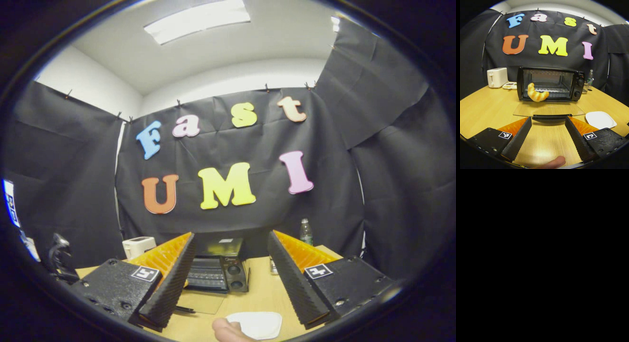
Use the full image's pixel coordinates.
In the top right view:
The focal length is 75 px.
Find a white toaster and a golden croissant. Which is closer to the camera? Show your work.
White toaster: pixel (497, 77), depth ≈ 44.5 cm
Golden croissant: pixel (537, 93), depth ≈ 32.0 cm
Compare the depths: 32.0 < 44.5
Closer: golden croissant
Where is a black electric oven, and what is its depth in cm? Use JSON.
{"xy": [579, 82], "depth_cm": 33.5}
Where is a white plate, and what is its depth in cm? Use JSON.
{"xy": [600, 119], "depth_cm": 22.4}
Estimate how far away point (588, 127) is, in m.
0.091
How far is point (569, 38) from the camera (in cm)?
70.8
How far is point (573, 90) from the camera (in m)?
0.358
